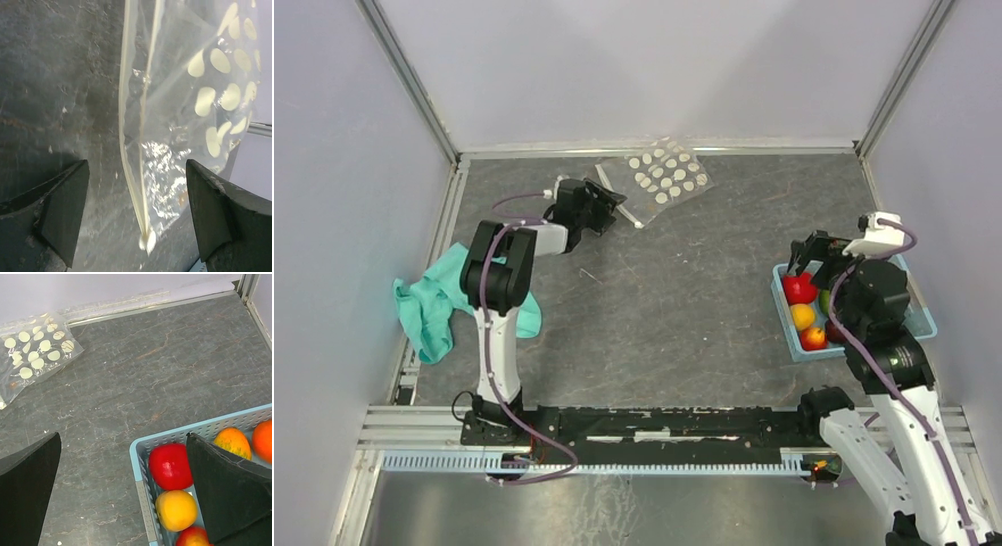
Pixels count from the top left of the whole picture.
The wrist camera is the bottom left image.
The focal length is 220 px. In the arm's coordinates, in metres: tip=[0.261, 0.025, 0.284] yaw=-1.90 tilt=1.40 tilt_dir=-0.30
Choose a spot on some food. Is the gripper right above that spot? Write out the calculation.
Food: at (168, 465)
Going straight down, the gripper lands at: (155, 494)
Error right in the image ≈ 0.027 m
Error up in the image ≈ 0.032 m
Image right, in the arm's axes = (cos(yaw), sin(yaw)) = (cos(-1.90), sin(-1.90)) = (-0.323, -0.946)
Image up, in the arm's axes = (-sin(yaw), cos(yaw)) = (0.946, -0.323)
Move = error right · image right + error up · image up = 0.027 · (-0.323, -0.946) + 0.032 · (0.946, -0.323) = (0.022, -0.036) m
Target = tip + move = (0.261, 0.025) + (0.022, -0.036) = (0.283, -0.011) m
Distance to move = √(0.022² + (-0.036)²) = 0.042 m
Lined up (within 0.02 m)? 0.042 ≥ 0.02, so no
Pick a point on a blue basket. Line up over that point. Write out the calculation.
Blue basket: at (199, 428)
Going straight down, the gripper lands at: (155, 494)
Error right in the image ≈ 0.083 m
Error up in the image ≈ 0.089 m
Image right, in the arm's axes = (cos(yaw), sin(yaw)) = (cos(-1.90), sin(-1.90)) = (-0.323, -0.946)
Image up, in the arm's axes = (-sin(yaw), cos(yaw)) = (0.946, -0.323)
Move = error right · image right + error up · image up = 0.083 · (-0.323, -0.946) + 0.089 · (0.946, -0.323) = (0.057, -0.107) m
Target = tip + move = (0.261, 0.025) + (0.057, -0.107) = (0.318, -0.082) m
Distance to move = √(0.057² + (-0.107)²) = 0.121 m
Lined up to begin with (within 0.02 m)? 0.121 ≥ 0.02, so no
